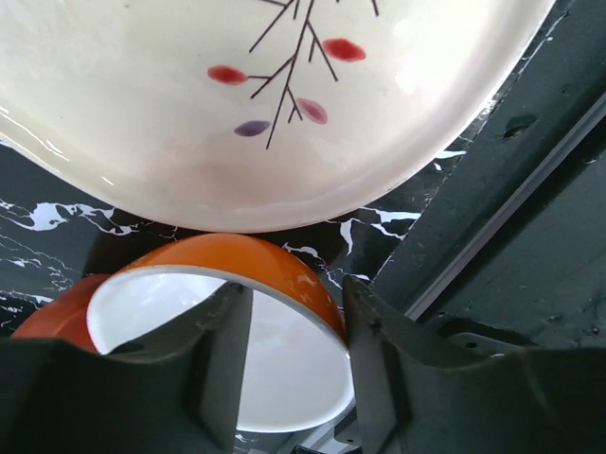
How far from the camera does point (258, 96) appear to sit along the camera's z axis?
12.8 cm

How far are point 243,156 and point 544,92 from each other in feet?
0.365

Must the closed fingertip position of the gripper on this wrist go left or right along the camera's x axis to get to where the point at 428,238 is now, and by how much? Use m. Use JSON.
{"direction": "right", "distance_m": 0.062}

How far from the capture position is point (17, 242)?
0.211m

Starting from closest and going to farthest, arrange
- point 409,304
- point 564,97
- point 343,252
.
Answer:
point 564,97 → point 343,252 → point 409,304

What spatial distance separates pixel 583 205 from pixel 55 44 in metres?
0.208

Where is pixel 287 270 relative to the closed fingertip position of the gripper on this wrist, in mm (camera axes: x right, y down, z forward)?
(-5, -4, -8)

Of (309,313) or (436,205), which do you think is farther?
(436,205)

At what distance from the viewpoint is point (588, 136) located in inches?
5.37

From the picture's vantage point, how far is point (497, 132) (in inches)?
5.49

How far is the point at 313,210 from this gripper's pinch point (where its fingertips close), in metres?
0.029

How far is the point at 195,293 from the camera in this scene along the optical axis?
0.190 metres

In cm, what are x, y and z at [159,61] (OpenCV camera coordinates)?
(-4.9, -5.8, 12.4)

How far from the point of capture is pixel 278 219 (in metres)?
0.161

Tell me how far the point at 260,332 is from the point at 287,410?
0.042m

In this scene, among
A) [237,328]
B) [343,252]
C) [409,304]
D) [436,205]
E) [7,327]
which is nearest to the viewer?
[237,328]

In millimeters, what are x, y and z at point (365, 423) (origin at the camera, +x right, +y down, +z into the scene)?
(17, 54, 102)

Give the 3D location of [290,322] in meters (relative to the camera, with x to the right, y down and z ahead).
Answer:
(-0.008, 0.049, 0.198)

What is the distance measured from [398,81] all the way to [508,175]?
0.069 m

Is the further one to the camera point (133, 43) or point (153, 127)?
point (153, 127)

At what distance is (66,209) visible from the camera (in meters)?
0.188

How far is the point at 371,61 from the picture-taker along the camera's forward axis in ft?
0.380

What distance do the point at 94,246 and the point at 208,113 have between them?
4.72 inches

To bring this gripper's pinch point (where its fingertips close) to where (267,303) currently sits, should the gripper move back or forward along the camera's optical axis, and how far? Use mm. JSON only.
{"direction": "forward", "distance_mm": 48}

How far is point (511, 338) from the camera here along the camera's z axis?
0.214 meters

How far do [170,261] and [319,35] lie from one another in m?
0.091
